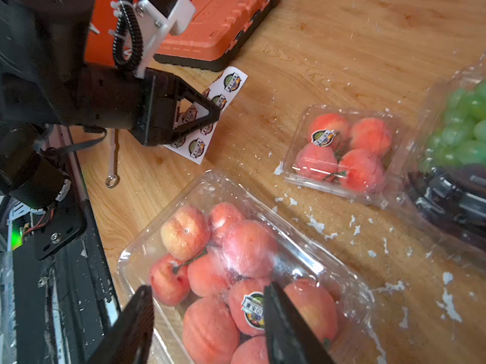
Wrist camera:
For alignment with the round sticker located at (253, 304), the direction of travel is right.
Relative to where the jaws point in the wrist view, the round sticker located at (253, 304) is 3.1 inches down.
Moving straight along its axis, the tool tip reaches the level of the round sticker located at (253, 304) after 2.0 inches.
